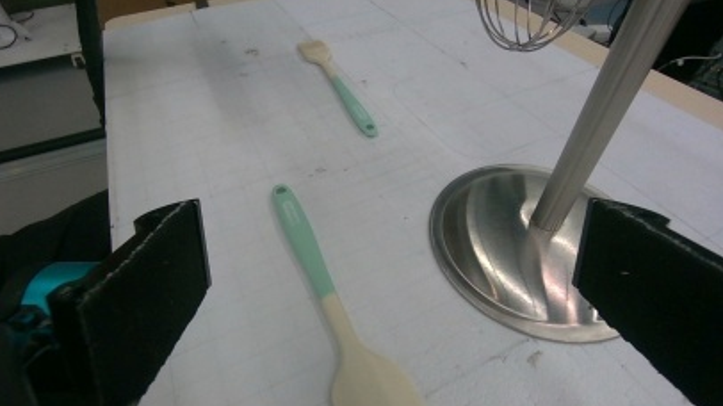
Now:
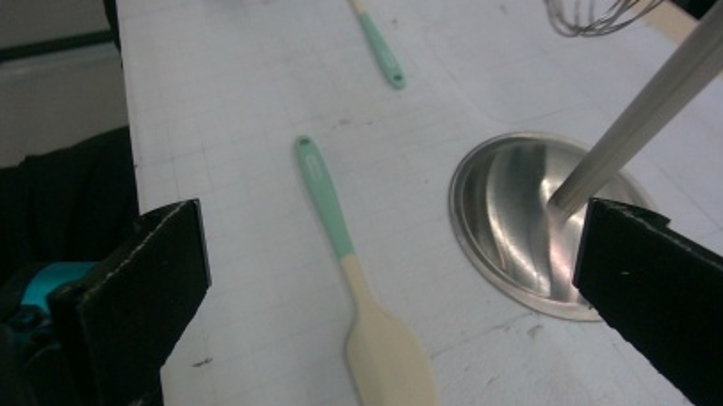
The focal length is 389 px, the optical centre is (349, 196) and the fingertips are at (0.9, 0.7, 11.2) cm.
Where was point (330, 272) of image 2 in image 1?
[311, 315]
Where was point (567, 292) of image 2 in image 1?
[564, 313]
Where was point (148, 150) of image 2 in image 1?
[125, 211]
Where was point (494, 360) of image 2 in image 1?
[494, 394]
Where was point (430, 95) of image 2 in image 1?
[402, 140]
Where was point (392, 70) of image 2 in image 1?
[364, 121]
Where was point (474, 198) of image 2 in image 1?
[456, 228]
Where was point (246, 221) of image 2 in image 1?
[223, 270]
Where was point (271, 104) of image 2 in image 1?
[249, 159]
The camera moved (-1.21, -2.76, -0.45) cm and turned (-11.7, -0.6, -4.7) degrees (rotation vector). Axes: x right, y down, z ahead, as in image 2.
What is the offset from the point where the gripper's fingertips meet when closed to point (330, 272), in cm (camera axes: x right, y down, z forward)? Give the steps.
Match in image 1: (311, 315)
Lens distortion: small
Without the rotation = (311, 315) rotated by (11.7, 0.6, 4.7) degrees = (310, 229)
Parallax in y = 229 - 272 = -43 px
Pixels from centre = 229 - 196 = 33 px
Depth = (focal length · move down - pixels from centre · move ahead) / parallax = (389 · (-2.76) - 33 · (-0.45)) / (-43) = (-1073.64 - (-14.85)) / (-43) = -1058.79 / (-43) = 24.6 cm
Right of the camera = (x - centre x) · depth / focal length = (330 - 349) · 24.6 / 389 = -1.2 cm
Down from the camera = (y - centre y) · depth / focal length = (272 - 196) · 24.6 / 389 = 4.8 cm
Offset = (right, down, depth) - fingertips = (-1.2, 4.8, 24.6) - (0.9, 0.7, 11.2) = (-2.1, 4.1, 13.4) cm
Would the fingertips close on that exact spot? no
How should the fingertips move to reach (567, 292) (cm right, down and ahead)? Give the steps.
Match in image 1: (564, 313)
Lens distortion: small
Without the rotation = (564, 313) rotated by (11.7, 0.6, 4.7) degrees = (553, 247)
Parallax in y = 247 - 292 = -45 px
Pixels from centre = 247 - 196 = 51 px
Depth = (focal length · move down - pixels from centre · move ahead) / parallax = (389 · (-2.76) - 51 · (-0.45)) / (-45) = (-1073.64 - (-22.95)) / (-45) = -1050.69 / (-45) = 23.3 cm
Right of the camera ≈ 13.2 cm
Down from the camera ≈ 5.8 cm
Offset = (right, down, depth) - fingertips = (13.2, 5.8, 23.3) - (0.9, 0.7, 11.2) = (12.3, 5.1, 12.1) cm
Would the fingertips close on that exact spot? no
